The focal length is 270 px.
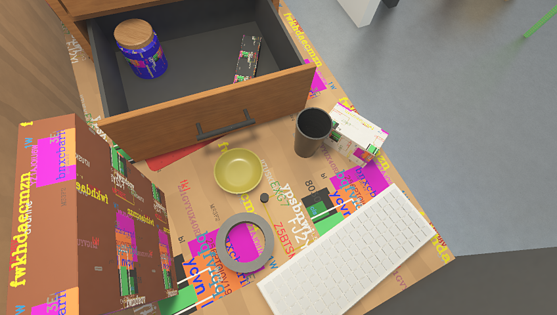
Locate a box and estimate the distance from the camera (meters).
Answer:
(354, 135), 0.569 meters

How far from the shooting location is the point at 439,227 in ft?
4.383

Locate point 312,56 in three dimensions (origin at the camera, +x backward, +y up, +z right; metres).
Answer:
(-0.743, 0.276, 0.092)

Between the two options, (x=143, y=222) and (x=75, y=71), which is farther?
(x=75, y=71)

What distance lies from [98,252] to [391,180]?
0.555 metres

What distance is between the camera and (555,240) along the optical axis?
1.354 meters

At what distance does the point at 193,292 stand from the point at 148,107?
0.336 m

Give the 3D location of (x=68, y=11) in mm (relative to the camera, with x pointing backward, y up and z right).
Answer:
(-494, 264, -379)

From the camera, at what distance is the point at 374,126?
0.582m

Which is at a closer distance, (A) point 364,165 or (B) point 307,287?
(B) point 307,287

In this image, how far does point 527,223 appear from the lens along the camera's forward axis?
4.524 ft

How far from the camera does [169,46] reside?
2.272ft

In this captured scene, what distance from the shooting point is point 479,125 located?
1.596m

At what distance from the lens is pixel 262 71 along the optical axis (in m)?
0.683

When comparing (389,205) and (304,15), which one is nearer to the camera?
(389,205)

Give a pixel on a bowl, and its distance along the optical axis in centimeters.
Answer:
[238,170], 59.3 centimeters

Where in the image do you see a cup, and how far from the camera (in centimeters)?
(312,128), 59.7 centimeters

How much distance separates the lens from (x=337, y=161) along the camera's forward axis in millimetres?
624

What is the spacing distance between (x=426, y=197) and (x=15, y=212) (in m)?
1.524

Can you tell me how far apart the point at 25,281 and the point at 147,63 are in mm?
494
